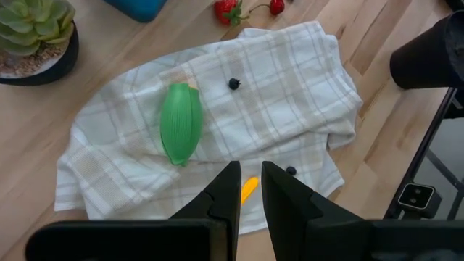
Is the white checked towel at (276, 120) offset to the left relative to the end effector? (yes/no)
No
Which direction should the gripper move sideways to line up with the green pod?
Left
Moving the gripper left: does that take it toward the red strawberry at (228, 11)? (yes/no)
Yes
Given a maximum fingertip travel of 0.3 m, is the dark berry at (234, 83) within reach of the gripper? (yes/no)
Yes
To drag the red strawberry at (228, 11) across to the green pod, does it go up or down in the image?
Down
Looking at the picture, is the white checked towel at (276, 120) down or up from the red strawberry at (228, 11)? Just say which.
Down
